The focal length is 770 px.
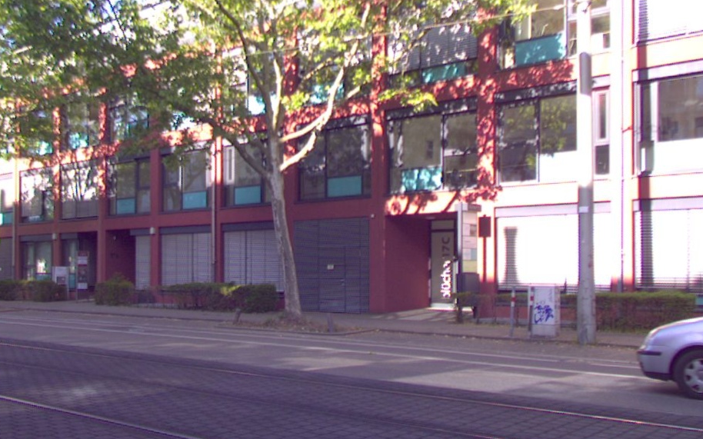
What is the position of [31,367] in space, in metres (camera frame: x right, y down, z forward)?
(-4.65, 2.09, 10.76)

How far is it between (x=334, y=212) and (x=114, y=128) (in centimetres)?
1355

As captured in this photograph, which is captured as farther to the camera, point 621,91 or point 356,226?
point 356,226

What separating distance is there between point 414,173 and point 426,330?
6103 millimetres

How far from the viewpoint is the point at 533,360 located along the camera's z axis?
1394 cm

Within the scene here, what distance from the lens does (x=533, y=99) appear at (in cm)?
2155

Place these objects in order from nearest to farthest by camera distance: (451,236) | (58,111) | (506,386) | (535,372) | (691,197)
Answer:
(506,386)
(535,372)
(691,197)
(451,236)
(58,111)

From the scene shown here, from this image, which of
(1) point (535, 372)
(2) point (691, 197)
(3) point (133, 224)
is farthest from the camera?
(3) point (133, 224)

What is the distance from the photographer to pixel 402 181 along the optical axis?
947 inches

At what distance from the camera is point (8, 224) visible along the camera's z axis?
127 ft

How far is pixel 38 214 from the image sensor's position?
3678 cm

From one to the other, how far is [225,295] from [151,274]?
650 cm

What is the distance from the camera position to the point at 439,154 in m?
27.0

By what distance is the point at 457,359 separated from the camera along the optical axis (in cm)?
1383

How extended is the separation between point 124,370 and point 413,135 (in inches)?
658

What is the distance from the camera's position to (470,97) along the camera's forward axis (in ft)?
74.0

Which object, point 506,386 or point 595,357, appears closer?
point 506,386

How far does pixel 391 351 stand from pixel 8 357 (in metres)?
6.99

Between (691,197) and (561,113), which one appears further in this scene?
(561,113)

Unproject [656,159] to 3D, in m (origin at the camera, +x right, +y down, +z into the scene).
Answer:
(7.46, -1.41, 19.53)

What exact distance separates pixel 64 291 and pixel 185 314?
1191 cm

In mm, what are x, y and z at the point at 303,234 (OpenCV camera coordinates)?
(-1663, 499, 26133)

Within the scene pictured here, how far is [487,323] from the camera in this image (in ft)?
66.8
